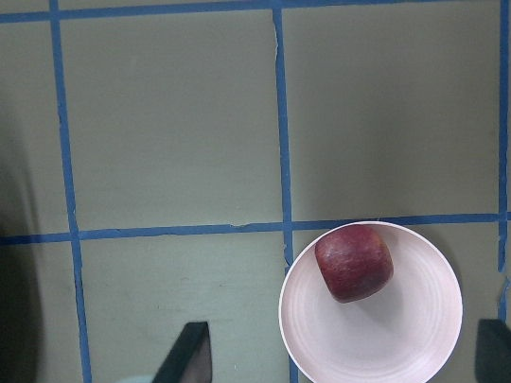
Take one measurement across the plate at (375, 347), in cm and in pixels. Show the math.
Physical size: about 19.7 cm
Edges: (279, 311), (462, 311)
Size in pixels = 462 - 279 = 183 px
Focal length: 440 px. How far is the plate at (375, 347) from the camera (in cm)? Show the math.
Distance = focal length * physical size / size in pixels = 440 * 19.7 / 183 = 47.4 cm
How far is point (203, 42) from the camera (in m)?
0.475
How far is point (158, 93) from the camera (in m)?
0.480
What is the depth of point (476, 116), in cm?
48.2
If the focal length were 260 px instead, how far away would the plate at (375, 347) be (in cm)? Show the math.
Distance = focal length * physical size / size in pixels = 260 * 19.7 / 183 = 28.0 cm
